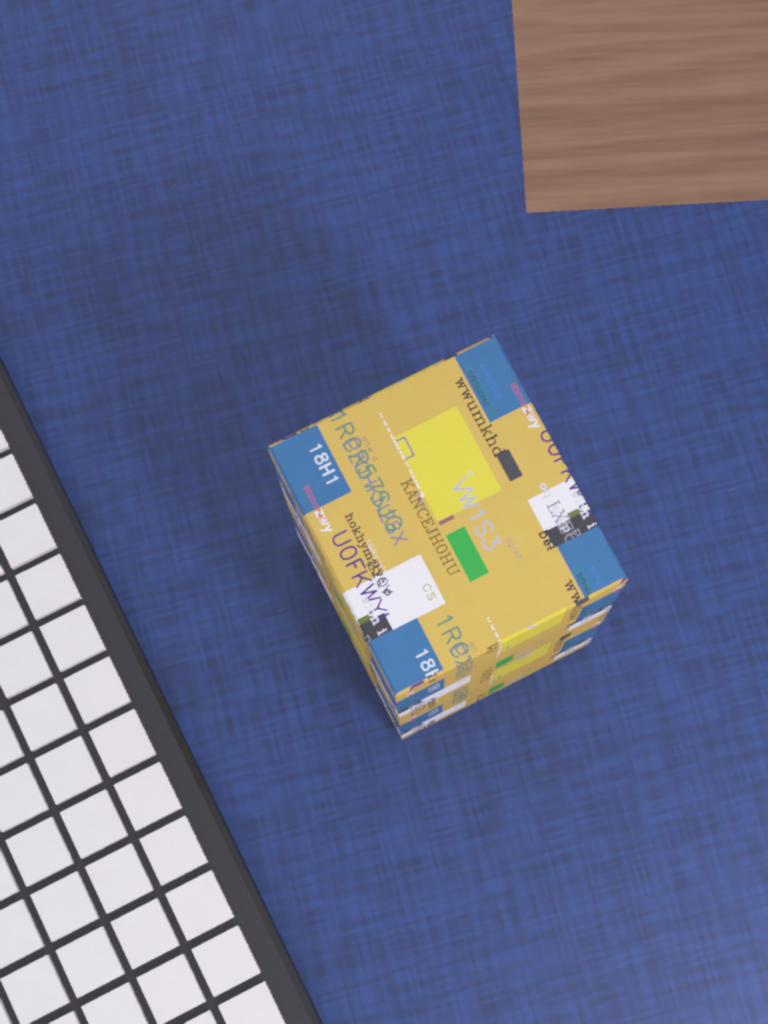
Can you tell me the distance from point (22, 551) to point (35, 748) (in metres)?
0.065

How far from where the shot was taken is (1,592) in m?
0.588

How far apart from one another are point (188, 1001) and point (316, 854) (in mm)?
62

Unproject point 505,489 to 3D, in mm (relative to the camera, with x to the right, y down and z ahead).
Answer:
(33, -6, 484)

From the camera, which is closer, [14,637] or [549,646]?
[549,646]

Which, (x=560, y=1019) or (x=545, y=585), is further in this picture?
(x=560, y=1019)

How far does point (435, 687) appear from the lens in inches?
19.54

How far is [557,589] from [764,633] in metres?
0.144

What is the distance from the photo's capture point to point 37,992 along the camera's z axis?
560 mm

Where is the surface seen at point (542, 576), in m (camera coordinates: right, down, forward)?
(0.042, 0.017, 0.479)

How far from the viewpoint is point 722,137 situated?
2.078 ft

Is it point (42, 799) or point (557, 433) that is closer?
point (42, 799)

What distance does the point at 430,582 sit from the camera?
1.571 feet

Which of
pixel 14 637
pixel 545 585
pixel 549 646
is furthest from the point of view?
pixel 14 637

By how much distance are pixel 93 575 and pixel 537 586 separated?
0.177m

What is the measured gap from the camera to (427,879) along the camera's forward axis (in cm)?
58.1

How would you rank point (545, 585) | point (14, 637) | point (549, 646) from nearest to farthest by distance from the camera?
1. point (545, 585)
2. point (549, 646)
3. point (14, 637)

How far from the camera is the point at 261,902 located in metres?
0.569

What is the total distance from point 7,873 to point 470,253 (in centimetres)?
25.9

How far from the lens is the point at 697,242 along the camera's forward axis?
0.626m

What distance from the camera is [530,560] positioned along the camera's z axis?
480mm

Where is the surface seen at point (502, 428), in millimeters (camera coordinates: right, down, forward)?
(32, -23, 488)

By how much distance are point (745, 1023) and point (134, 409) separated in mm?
284
